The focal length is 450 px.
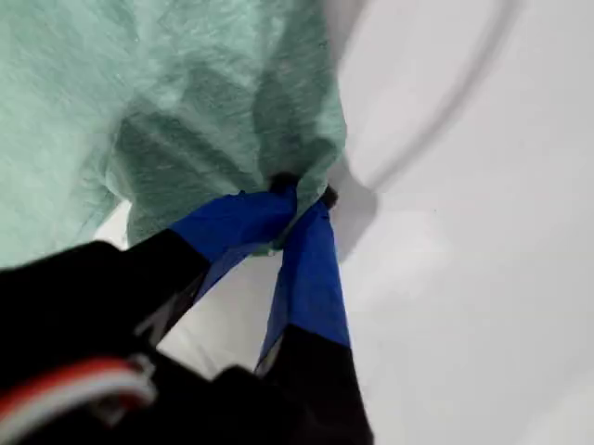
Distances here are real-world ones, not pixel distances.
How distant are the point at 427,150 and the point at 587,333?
92 millimetres

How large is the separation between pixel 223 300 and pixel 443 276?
9.4cm

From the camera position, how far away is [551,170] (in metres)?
0.136

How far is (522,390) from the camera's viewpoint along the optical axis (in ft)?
0.620

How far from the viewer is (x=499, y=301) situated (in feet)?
0.545

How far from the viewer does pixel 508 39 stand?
121 millimetres

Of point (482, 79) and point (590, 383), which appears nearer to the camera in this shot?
point (482, 79)

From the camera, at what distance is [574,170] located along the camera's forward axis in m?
0.134

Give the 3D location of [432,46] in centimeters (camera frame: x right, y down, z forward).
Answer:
(3.8, -4.8, 12.6)

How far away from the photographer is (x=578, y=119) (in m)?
0.127

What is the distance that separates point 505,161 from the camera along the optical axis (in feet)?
0.451

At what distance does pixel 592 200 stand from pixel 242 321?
141 millimetres

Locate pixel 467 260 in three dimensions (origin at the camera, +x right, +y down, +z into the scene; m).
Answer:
(0.060, 0.013, 0.159)

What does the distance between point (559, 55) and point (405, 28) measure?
0.132 ft

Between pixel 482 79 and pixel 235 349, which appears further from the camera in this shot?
pixel 235 349

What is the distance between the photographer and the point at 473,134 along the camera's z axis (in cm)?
13.6

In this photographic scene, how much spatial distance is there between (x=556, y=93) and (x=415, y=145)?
3.9 cm

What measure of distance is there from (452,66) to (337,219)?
6.2 cm

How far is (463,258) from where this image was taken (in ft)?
0.522

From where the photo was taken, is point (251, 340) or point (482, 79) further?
point (251, 340)

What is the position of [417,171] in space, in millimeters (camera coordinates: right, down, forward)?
(39, -17, 145)
